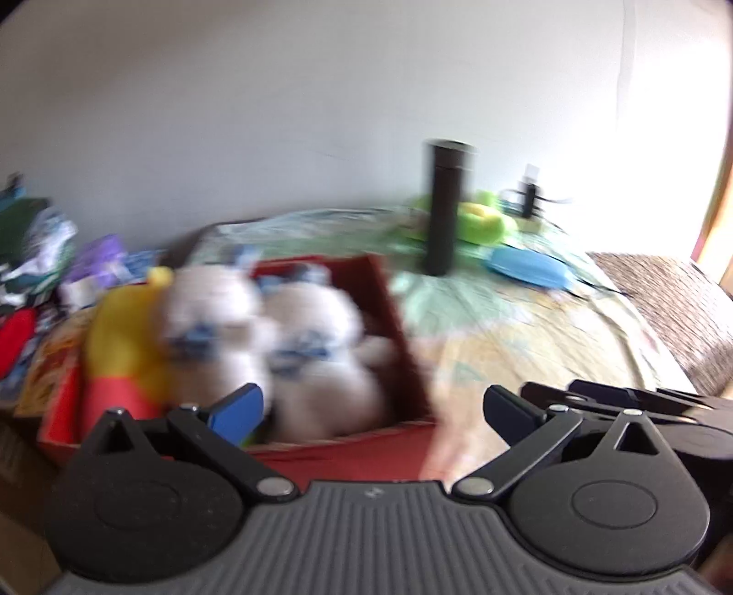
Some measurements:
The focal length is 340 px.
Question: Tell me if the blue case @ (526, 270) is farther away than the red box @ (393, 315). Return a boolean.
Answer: true

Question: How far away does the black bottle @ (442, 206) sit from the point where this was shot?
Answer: 18.5 inches

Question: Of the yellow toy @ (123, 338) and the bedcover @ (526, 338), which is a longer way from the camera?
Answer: the bedcover

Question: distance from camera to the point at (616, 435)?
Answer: 2.8 inches

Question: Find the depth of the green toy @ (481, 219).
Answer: 22.4 inches

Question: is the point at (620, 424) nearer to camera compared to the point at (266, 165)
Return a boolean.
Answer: true

